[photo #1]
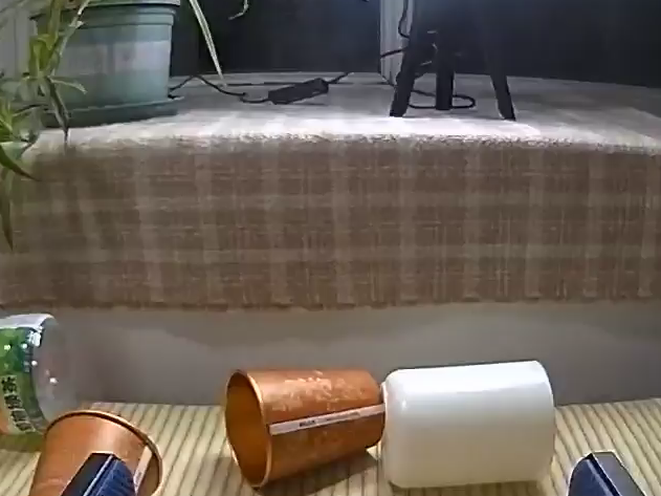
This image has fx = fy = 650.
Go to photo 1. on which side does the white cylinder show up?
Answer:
right
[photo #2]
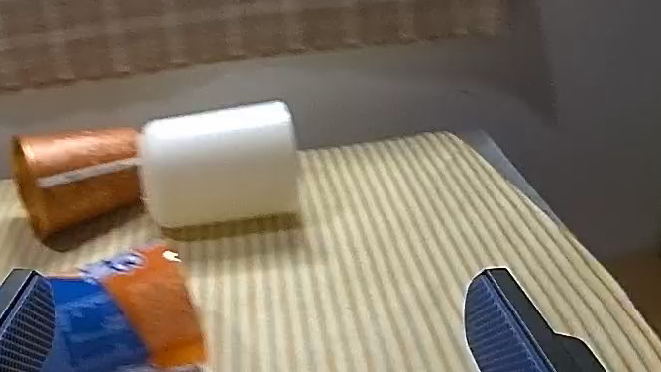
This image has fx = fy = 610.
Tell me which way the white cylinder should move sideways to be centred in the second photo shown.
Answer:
right
